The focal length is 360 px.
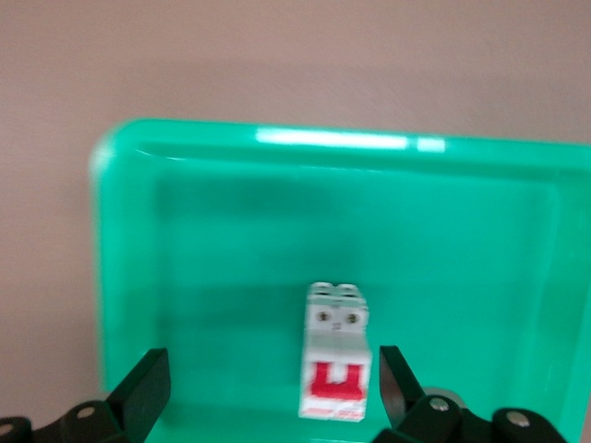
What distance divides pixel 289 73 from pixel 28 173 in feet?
0.652

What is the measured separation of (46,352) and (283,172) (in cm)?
23.5

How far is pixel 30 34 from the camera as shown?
0.236m

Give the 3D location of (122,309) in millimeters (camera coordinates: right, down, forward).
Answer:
(-120, 60, 244)

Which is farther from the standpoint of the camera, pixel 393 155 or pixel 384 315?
pixel 384 315

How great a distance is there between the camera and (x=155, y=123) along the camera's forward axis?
0.706ft

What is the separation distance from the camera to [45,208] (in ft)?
0.845

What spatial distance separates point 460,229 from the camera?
9.78 inches

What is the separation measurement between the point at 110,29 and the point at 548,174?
299 mm

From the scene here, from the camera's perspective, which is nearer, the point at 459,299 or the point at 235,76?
the point at 235,76

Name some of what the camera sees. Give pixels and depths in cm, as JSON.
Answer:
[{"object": "green plastic tray", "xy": [139, 278], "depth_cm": 25.5}, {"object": "small white-grey rectangular circuit breaker", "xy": [334, 353], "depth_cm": 20.1}]

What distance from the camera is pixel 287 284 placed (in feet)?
0.858

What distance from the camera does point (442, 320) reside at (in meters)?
0.262

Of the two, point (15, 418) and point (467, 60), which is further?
point (467, 60)

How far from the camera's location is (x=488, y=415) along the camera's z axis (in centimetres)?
27.4

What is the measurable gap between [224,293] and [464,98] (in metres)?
0.215

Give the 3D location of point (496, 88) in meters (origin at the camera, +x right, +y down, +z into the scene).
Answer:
(0.130, -0.088, 0.231)

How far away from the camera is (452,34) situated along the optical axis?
0.743 ft
